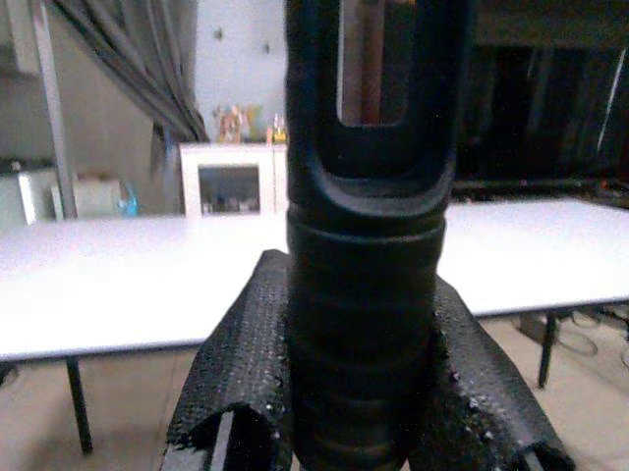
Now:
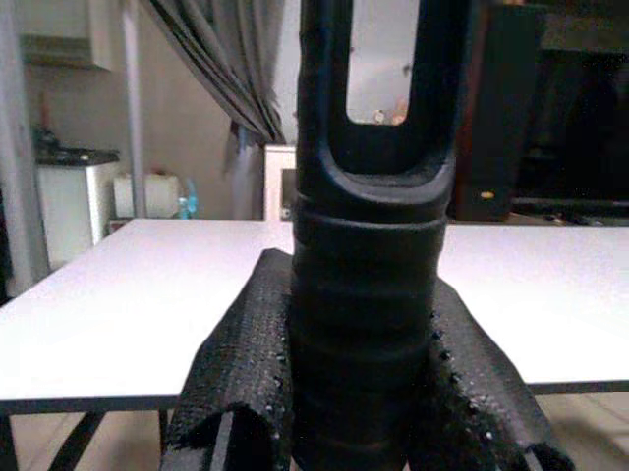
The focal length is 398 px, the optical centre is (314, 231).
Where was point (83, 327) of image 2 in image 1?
out of view
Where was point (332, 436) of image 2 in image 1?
on the gripper
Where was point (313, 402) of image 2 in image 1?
on the gripper
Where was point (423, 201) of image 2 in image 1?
on the gripper
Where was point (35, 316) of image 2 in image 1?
out of view
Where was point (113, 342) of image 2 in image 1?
out of view
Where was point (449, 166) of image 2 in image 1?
on the gripper
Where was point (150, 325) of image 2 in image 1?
out of view
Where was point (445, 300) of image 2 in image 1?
on the gripper
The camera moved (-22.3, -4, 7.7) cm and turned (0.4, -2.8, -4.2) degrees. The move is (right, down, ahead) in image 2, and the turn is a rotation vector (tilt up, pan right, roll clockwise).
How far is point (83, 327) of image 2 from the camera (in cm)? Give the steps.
In image 1: out of view, so can't triangulate
Estimated depth ≈ 47.0 cm
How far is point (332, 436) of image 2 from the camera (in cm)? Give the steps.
In image 1: it moves with the camera, so can't triangulate
Estimated depth ≈ 6.7 cm
